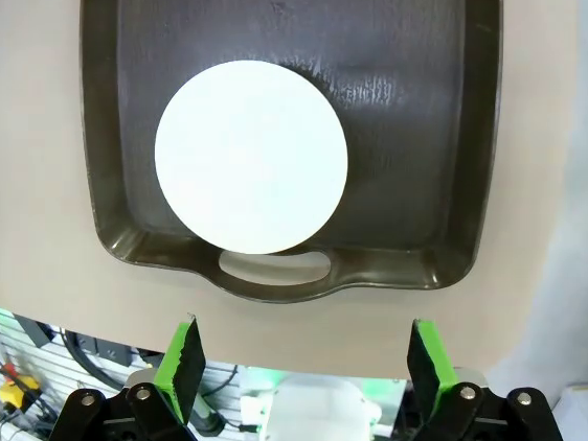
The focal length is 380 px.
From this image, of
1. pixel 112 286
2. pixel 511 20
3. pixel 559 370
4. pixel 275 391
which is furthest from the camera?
pixel 559 370

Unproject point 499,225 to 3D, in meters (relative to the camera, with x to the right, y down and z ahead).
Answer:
(0.155, 0.003, 0.258)

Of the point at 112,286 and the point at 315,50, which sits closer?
the point at 315,50

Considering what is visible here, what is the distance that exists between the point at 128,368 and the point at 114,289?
332 mm

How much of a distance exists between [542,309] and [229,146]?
1.399 meters

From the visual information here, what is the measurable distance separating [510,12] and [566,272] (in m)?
1.258

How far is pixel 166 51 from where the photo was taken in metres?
0.244

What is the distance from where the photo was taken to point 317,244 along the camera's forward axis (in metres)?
0.283

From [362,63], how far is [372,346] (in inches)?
8.99

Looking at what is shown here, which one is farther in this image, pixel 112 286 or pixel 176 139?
pixel 112 286

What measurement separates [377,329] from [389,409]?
0.275 metres

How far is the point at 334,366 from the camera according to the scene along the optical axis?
326 millimetres

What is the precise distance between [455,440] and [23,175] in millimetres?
392

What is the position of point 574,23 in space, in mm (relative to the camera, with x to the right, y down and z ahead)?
(202, -143, 193)

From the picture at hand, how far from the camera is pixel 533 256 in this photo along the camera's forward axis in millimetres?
263

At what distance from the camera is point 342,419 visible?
45.1 centimetres

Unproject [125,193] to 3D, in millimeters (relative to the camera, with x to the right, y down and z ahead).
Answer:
(-137, -22, 288)

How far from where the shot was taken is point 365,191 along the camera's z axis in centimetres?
26.3

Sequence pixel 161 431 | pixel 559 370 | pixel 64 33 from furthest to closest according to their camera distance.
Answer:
pixel 559 370 → pixel 64 33 → pixel 161 431

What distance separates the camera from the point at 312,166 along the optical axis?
8.22 inches

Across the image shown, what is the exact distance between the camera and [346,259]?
0.904 ft

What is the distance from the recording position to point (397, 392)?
49.0 cm

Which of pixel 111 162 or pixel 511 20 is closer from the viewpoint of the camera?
pixel 511 20
